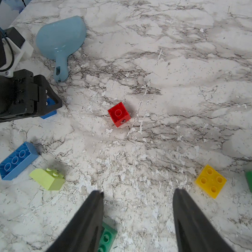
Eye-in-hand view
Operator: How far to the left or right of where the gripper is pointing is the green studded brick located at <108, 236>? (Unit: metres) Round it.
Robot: My estimate is 0.04 metres to the left.
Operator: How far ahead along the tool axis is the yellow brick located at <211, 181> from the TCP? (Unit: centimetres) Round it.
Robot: Looks like 10 centimetres.
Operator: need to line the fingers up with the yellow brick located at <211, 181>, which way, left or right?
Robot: The answer is right.
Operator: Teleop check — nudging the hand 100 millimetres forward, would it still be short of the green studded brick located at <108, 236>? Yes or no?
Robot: no
